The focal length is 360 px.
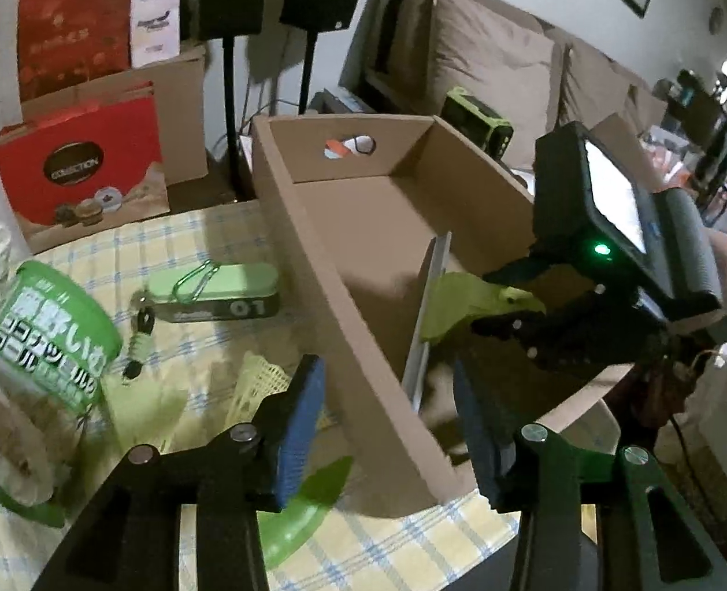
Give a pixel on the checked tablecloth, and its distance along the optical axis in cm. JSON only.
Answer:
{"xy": [390, 537], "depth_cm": 18.4}

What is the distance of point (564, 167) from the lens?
152 mm

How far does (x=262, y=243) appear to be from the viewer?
32.8cm

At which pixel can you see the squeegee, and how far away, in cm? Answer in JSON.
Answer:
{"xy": [450, 300], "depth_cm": 26.7}

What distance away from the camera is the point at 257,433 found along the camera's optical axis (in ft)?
0.26

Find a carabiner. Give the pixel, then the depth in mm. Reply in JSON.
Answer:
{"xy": [204, 275], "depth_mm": 242}

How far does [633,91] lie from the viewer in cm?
134.8

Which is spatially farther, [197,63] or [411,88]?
[411,88]

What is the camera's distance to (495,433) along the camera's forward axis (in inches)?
3.10

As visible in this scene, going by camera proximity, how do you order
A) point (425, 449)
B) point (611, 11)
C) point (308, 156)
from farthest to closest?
point (611, 11), point (308, 156), point (425, 449)

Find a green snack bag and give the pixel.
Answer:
(26,364)

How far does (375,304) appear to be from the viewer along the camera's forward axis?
30.3cm

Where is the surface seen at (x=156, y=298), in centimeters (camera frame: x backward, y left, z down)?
(-23.7, 15.8, 0.4)

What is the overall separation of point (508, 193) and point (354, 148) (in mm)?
183

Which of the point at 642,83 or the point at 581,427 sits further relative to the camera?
the point at 642,83

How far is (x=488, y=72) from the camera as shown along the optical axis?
915mm

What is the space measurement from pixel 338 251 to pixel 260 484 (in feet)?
0.92

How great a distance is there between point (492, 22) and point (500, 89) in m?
0.24

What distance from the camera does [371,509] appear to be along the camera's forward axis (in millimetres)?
195

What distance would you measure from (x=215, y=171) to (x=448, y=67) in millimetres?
723

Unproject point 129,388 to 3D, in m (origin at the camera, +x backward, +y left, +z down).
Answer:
(-0.211, 0.171, 0.069)

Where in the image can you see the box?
(332,272)
